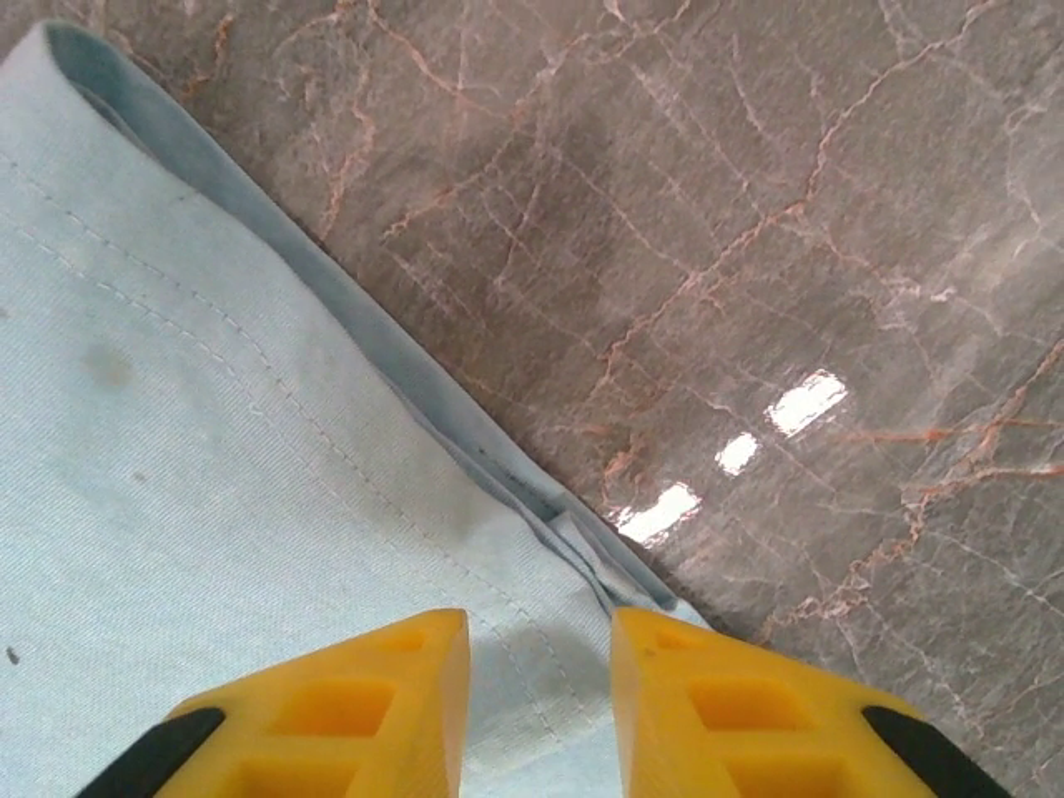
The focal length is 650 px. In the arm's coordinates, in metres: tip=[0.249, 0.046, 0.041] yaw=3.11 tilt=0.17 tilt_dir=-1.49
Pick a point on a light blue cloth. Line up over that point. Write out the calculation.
Light blue cloth: pixel (250, 481)
Where the gripper would land: (543, 558)
Gap right in the image ~ -0.051 m
Gap up in the image ~ 0.013 m
Image right, in the arm's axes = (cos(yaw), sin(yaw)) = (cos(3.11), sin(3.11)) = (-1.000, 0.032)
Image up, in the arm's axes = (-sin(yaw), cos(yaw)) = (-0.032, -1.000)
Move = gap right * image right + gap up * image up = -0.051 * (-1.000, 0.032) + 0.013 * (-0.032, -1.000) = (0.051, -0.015) m
Target = tip + move = (0.249, 0.046) + (0.051, -0.015) = (0.300, 0.031) m
Length of the move = sqrt(0.051**2 + (-0.015)**2) = 0.053 m
Lined up before moving (within 0.02 m)? 0.053 >= 0.02, so no
